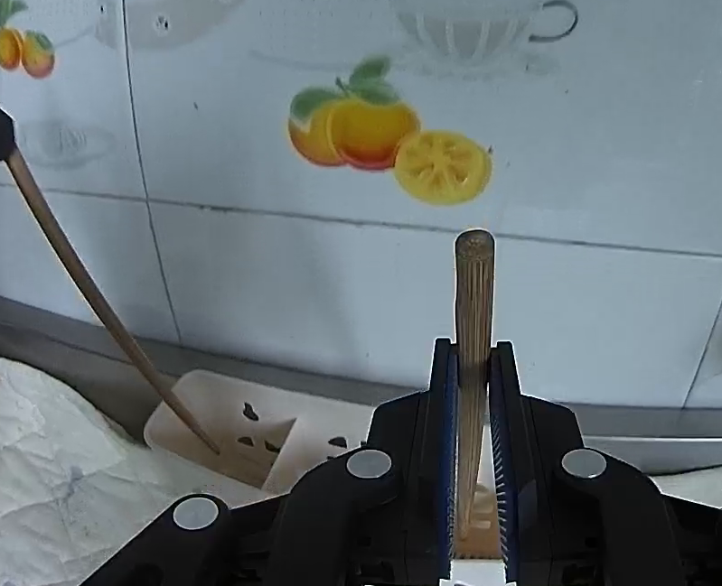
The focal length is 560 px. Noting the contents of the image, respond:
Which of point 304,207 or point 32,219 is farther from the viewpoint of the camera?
point 32,219

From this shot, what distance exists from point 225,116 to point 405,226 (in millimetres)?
109

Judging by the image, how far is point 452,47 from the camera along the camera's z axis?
0.222 meters

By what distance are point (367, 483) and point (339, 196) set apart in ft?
0.712

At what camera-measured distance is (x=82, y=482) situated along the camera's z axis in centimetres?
40.2

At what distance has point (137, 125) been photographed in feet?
0.949

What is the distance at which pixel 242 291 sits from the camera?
332 mm

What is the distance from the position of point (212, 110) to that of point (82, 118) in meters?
0.098

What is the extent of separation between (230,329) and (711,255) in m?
0.286

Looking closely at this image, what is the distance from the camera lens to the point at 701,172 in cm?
21.9

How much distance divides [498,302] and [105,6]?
0.887 feet

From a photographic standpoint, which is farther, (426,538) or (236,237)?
(236,237)

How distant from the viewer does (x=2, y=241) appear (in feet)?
1.269

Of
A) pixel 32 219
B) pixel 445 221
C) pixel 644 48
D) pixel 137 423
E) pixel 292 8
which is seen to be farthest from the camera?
pixel 137 423

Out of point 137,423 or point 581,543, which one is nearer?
point 581,543

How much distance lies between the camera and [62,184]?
1.086 ft

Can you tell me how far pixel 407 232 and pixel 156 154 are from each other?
0.150 metres

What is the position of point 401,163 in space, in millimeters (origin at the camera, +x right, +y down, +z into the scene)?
(19, -61, 260)

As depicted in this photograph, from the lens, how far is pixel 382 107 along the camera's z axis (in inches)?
9.70

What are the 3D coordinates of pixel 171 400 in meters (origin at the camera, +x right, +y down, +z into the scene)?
(-0.103, 0.059, 0.284)

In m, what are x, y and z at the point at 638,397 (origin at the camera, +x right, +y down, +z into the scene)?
(0.163, 0.068, 0.302)

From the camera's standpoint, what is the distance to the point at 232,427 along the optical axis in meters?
0.320

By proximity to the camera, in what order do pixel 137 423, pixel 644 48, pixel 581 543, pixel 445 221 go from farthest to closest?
1. pixel 137 423
2. pixel 445 221
3. pixel 644 48
4. pixel 581 543
